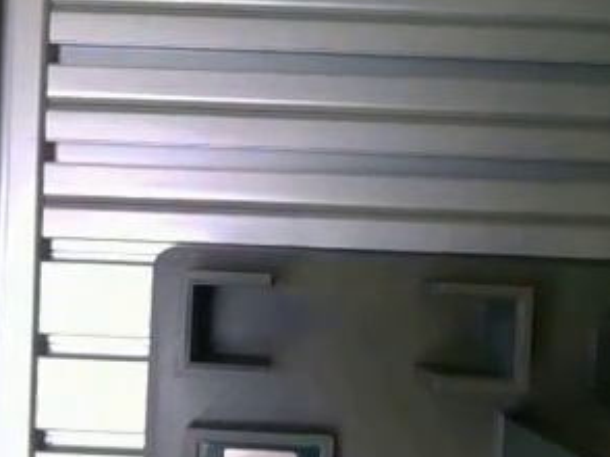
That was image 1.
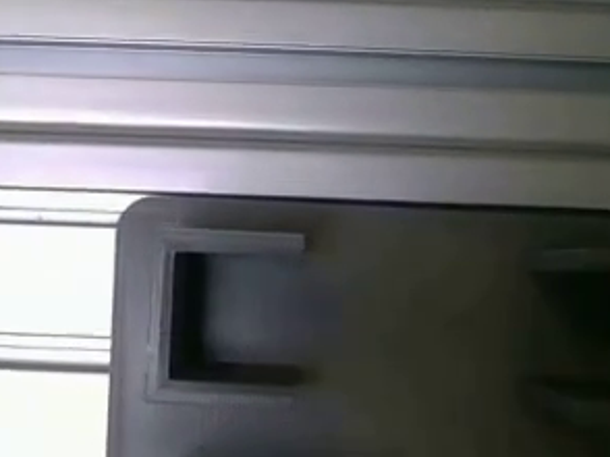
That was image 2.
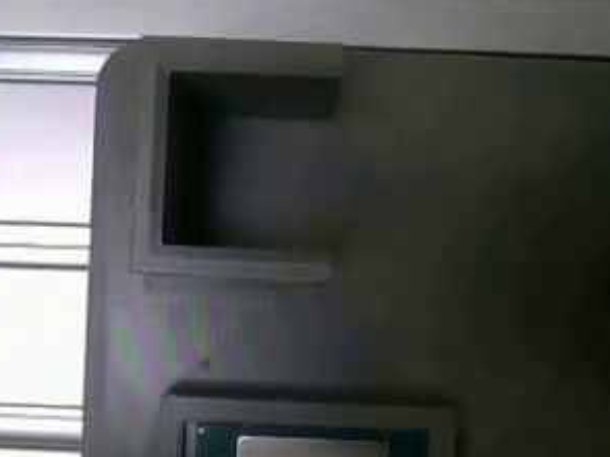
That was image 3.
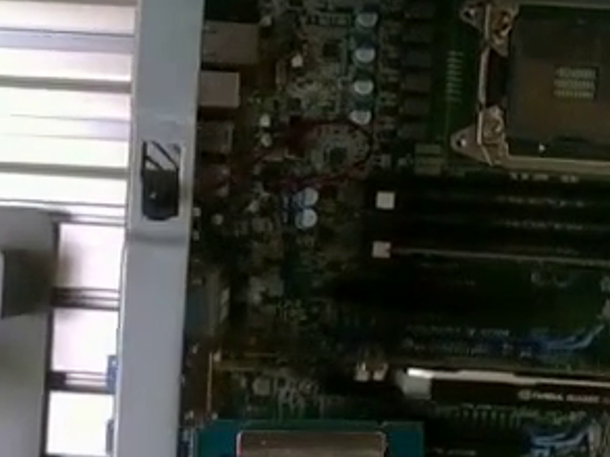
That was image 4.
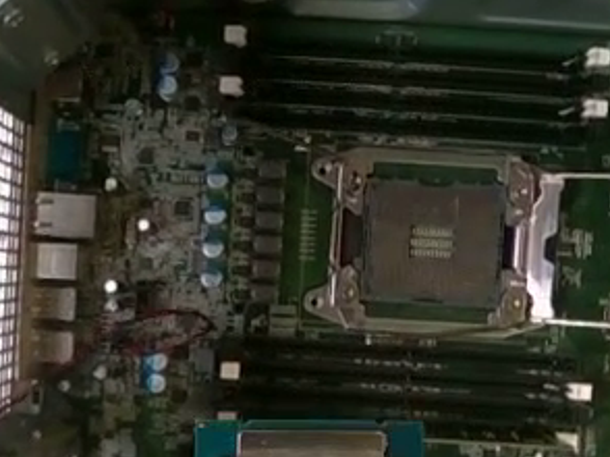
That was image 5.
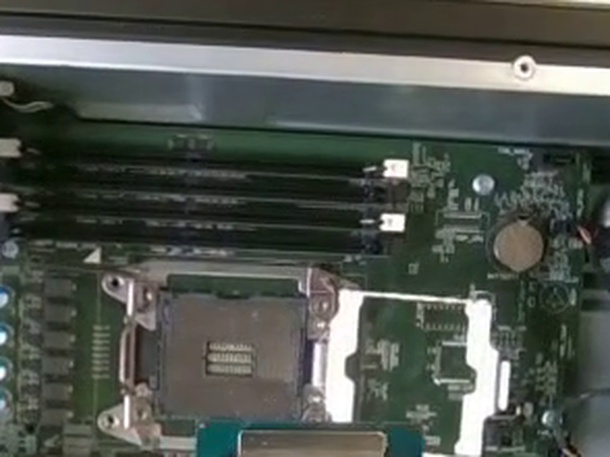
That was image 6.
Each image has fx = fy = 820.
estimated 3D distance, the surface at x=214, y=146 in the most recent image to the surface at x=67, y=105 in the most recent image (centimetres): 5.9
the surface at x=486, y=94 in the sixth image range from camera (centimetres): 19.5
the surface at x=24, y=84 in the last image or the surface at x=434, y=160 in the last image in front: surface at x=24, y=84 in the last image
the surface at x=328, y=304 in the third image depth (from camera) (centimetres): 17.0
